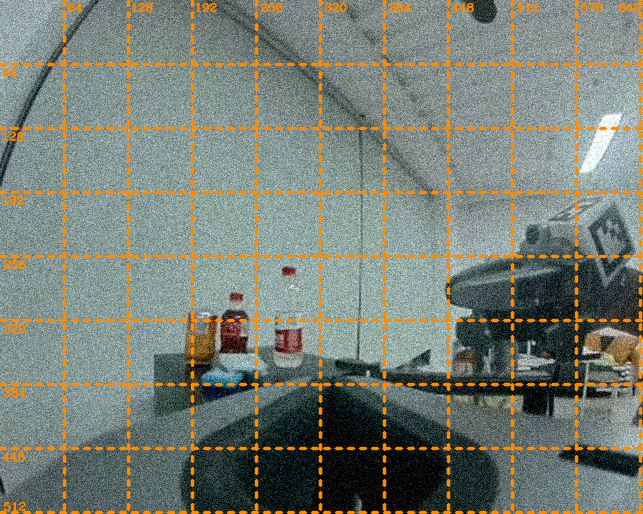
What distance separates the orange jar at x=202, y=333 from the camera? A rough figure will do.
Depth: 52 centimeters.
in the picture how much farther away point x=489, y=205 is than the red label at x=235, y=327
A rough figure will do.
Point x=489, y=205 is farther by 302 centimeters.
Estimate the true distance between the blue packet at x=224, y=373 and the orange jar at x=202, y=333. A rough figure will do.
Around 13 centimeters.
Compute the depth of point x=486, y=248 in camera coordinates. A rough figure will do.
The depth is 347 centimeters.
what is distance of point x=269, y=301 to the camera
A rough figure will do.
Roughly 113 centimeters.
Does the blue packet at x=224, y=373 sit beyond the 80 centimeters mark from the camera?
No
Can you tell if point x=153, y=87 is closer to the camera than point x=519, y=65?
Yes
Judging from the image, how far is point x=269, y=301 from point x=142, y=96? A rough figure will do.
~96 centimeters
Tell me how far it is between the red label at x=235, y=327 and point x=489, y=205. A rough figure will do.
About 424 centimeters, straight-line.
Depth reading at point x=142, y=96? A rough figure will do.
Estimated at 73 centimeters.
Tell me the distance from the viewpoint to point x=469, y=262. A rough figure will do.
Point x=469, y=262 sits about 356 centimeters away.
